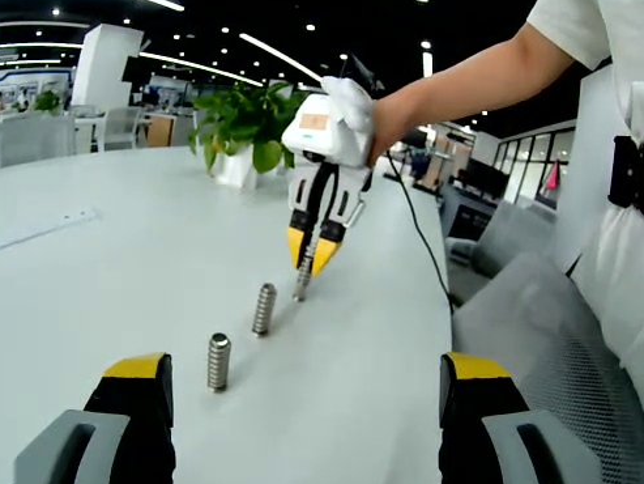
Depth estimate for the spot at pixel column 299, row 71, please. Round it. 5.31 m
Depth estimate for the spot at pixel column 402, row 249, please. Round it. 0.60 m
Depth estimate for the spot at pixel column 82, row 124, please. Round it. 1.73 m
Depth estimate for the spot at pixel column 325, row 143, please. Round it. 0.22 m
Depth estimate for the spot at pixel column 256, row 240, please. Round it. 0.45 m
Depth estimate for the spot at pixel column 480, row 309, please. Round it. 0.34 m
